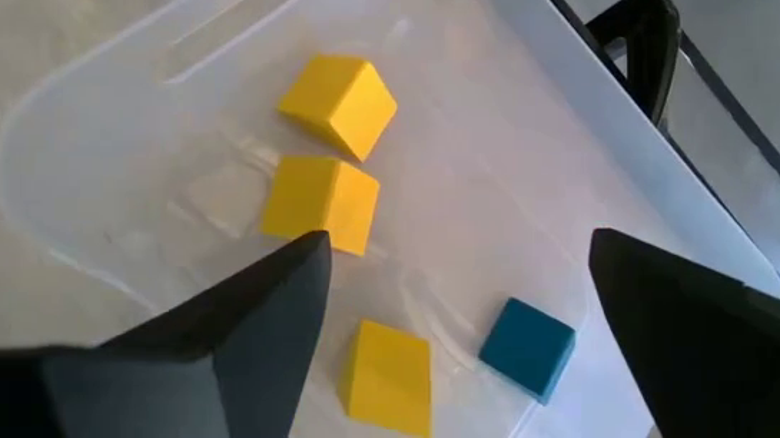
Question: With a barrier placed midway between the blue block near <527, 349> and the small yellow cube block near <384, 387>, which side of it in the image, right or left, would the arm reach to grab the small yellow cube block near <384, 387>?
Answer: Left.

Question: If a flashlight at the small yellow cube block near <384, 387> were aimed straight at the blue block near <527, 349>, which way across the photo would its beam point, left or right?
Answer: Right.

